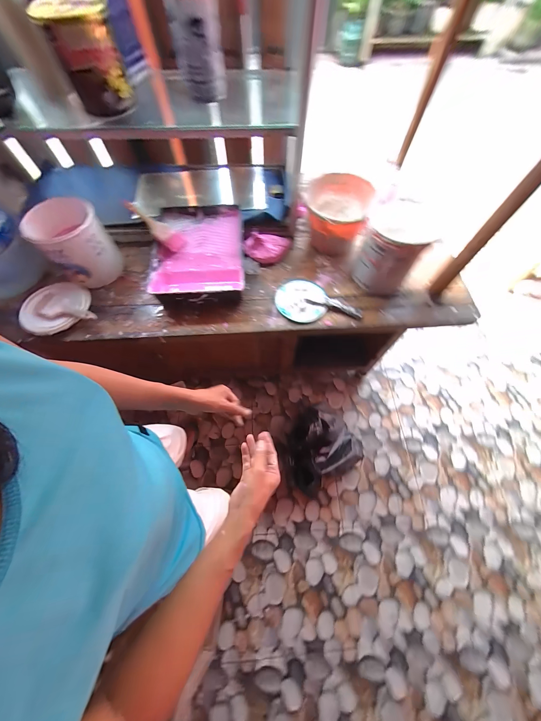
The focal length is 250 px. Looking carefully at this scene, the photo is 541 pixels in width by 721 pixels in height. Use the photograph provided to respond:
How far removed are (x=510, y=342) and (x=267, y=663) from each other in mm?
2144

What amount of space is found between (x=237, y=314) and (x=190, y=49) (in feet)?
2.246

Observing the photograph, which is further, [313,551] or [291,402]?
[291,402]

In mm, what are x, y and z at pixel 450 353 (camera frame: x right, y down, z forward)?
(1115, -43, 1531)

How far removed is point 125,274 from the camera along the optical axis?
84.3cm

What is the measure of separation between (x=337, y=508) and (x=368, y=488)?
0.190 m

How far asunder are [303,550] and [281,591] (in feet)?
0.579

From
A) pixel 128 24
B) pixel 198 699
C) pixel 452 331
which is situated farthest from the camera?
pixel 452 331

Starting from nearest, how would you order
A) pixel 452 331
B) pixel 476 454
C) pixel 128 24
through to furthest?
pixel 128 24, pixel 476 454, pixel 452 331

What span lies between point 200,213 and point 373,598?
1688 mm

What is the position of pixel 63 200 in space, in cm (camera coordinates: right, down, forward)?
(-58.0, -44.8, 69.2)

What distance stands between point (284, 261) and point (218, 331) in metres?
0.349

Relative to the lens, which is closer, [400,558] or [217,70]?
[217,70]

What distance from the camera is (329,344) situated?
112.9 cm

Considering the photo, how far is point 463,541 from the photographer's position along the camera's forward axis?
1.127 meters

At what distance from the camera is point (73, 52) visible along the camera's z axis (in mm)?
567

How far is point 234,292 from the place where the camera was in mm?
777

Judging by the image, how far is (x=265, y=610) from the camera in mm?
1046

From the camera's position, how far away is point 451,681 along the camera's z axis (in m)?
0.953

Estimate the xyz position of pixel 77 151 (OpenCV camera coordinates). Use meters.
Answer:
(-0.854, -0.927, 1.095)

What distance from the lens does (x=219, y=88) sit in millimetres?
698

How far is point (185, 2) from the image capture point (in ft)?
1.828

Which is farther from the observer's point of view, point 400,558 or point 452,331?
point 452,331
